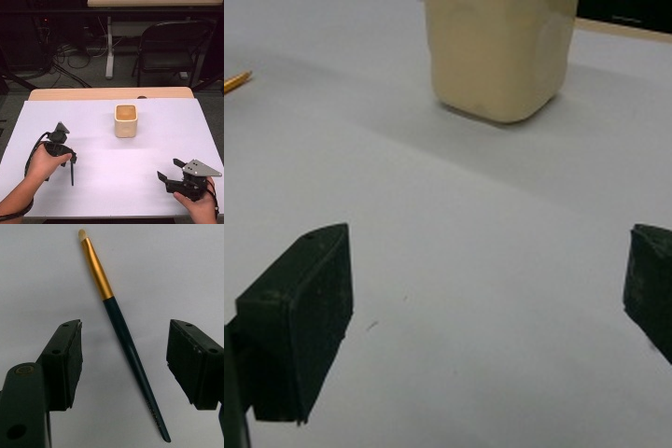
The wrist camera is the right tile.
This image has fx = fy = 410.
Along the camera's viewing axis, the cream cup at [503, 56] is 0.24 m out.
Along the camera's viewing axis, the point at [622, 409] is 0.14 m out.
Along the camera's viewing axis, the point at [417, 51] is 0.40 m out.
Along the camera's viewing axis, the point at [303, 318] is 0.07 m out.
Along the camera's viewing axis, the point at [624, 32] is 0.46 m out.
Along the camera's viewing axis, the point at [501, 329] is 0.17 m out.
